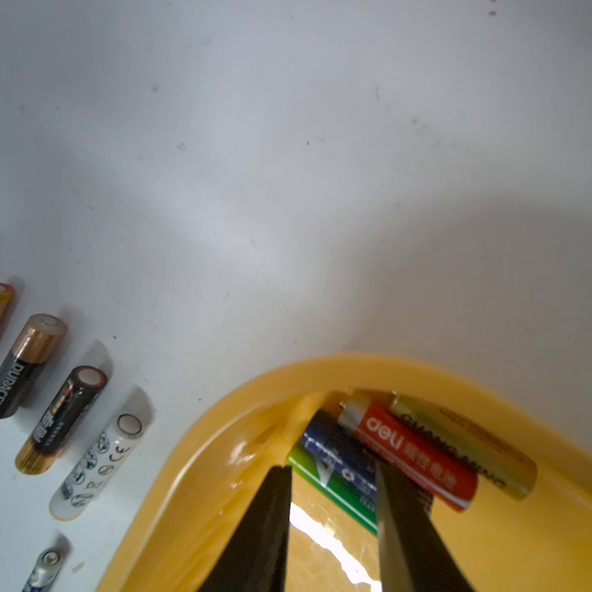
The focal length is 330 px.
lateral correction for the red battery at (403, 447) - right
